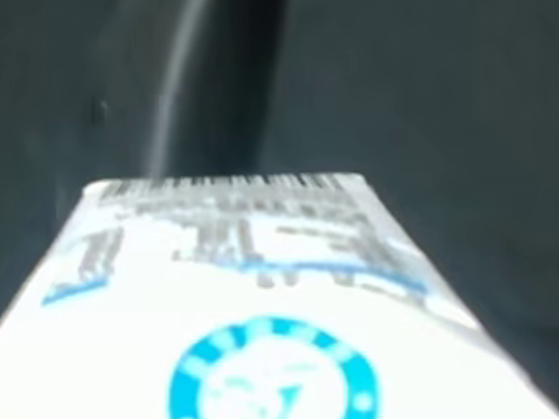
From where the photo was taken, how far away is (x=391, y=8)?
446mm

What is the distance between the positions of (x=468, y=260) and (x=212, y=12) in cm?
12.8

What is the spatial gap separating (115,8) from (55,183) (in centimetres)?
7.3

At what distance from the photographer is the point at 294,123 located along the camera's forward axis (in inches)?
17.49

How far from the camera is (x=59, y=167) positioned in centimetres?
46.8

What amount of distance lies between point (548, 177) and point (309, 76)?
0.10m

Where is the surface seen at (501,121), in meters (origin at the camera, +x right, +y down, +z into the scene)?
(0.078, -0.031, 0.420)

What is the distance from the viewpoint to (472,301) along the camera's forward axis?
1.336ft

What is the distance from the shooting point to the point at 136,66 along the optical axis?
0.43 meters

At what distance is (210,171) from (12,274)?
9.7 cm

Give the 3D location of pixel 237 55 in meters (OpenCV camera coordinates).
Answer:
(-0.016, -0.058, 0.439)

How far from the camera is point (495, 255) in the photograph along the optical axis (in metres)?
0.41

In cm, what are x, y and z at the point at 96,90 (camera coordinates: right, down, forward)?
(-7.0, -4.5, 44.6)

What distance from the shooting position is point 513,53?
1.398 feet

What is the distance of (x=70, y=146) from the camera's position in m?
0.46

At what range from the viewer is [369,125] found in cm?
43.4
